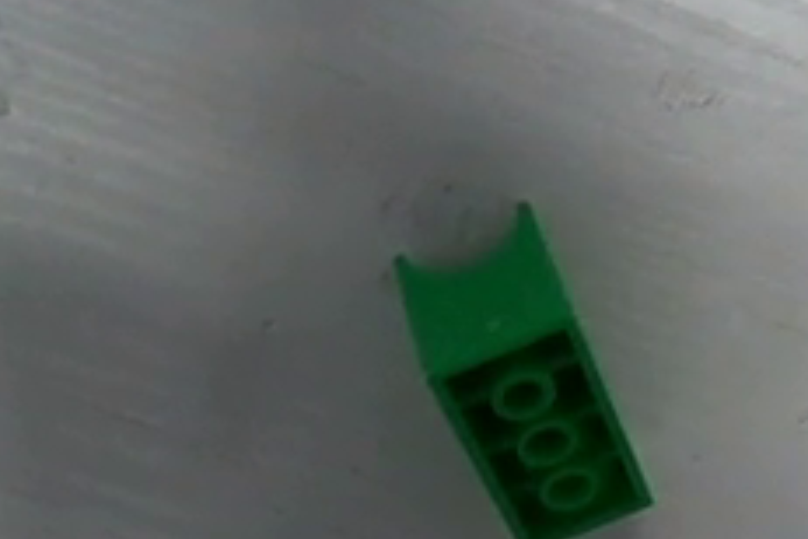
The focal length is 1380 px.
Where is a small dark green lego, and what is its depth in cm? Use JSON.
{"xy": [501, 344], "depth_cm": 13.2}
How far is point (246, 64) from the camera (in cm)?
13.8
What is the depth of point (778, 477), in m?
0.162
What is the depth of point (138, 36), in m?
0.136
